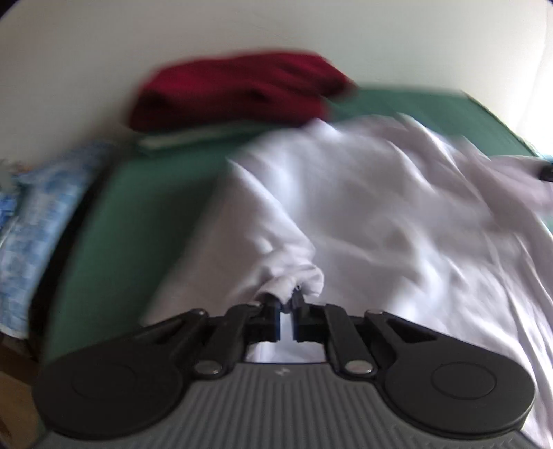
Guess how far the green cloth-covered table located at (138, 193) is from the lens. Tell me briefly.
Around 29.0 cm.

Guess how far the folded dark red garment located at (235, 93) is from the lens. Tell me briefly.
Around 30.5 cm.

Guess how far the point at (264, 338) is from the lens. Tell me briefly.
Around 9.5 cm.

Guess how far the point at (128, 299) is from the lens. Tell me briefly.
Around 19.8 cm.

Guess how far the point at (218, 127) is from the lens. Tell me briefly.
Around 33.9 cm.

